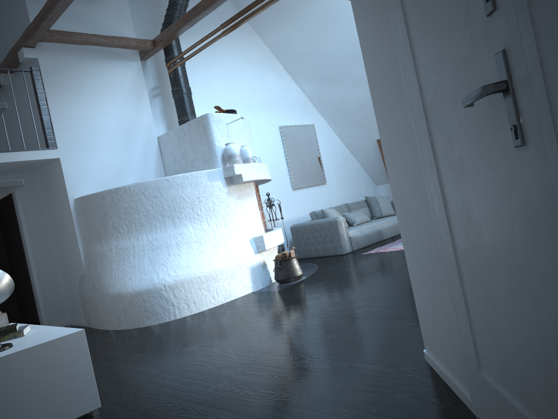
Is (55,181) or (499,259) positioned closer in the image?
(499,259)

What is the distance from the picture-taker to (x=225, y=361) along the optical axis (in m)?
3.34

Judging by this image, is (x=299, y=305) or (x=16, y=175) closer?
(x=299, y=305)

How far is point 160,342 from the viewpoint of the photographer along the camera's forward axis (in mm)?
4324

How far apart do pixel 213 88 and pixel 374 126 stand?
3318mm

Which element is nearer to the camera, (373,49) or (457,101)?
(457,101)

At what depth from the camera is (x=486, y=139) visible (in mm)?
1267

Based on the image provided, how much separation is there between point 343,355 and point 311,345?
0.39 meters

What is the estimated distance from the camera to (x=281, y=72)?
9169mm

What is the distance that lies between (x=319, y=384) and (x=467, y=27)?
1939 mm

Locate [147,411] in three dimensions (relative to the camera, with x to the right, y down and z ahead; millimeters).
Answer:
(-740, 1133, 2719)

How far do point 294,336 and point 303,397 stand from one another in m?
1.16

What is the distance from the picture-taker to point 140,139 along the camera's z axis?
671cm

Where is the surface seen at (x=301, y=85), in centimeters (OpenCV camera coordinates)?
(44, -240, 941)

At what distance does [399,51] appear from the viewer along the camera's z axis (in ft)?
6.13

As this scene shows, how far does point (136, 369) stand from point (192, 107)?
4324 mm

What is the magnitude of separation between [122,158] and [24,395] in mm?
4309

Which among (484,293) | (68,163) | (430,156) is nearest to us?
(484,293)

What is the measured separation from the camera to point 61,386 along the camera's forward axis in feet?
8.89

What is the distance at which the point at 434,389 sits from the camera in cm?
221

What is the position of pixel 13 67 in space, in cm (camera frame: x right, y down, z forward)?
(-351, -187, 638)

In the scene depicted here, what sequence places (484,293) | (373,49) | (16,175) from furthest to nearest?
(16,175) > (373,49) > (484,293)

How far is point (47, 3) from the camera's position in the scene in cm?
514
